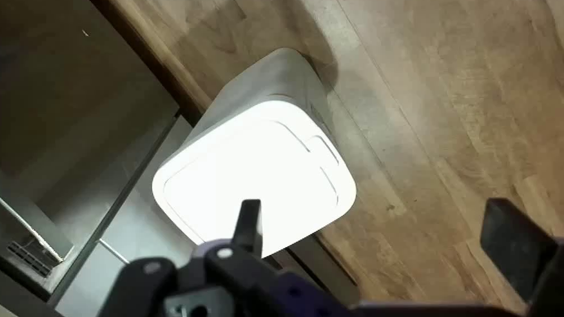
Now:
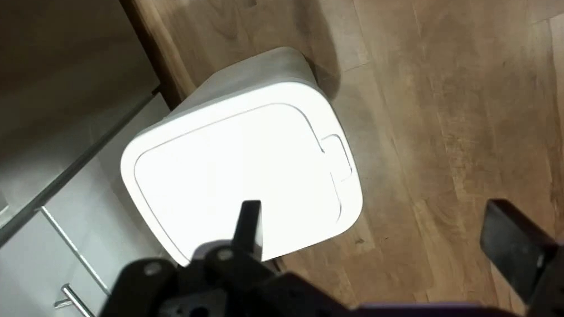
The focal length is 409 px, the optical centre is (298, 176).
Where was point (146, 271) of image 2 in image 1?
on the gripper
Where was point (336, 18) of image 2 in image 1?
[321, 11]
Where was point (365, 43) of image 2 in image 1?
[353, 27]
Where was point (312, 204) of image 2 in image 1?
[311, 196]
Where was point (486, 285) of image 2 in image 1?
hidden
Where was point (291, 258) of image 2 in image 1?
[330, 231]
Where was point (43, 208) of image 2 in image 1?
[100, 240]
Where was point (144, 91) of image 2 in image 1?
[165, 119]
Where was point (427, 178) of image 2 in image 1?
[442, 138]
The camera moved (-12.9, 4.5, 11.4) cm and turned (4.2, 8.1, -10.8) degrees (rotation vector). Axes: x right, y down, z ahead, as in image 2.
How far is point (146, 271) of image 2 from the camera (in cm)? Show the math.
In image 1: it moves with the camera, so can't triangulate
Depth: about 10.5 cm
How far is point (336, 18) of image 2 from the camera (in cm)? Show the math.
In image 1: (321, 11)
Lens distortion: small
Without the rotation = (321, 11) rotated by (-4.2, -8.1, 10.8) degrees = (290, 47)
Parallax in x = 290 - 336 = -46 px
Pixels from centre = 290 - 298 = -8 px
Depth = (focal length * move right - pixels from centre * move ahead) / parallax = (409 * (-12.9) - (-8) * 11.4) / (-46) = (-5276.1 - (-91.2)) / (-46) = -5184.9 / (-46) = 112.7 cm
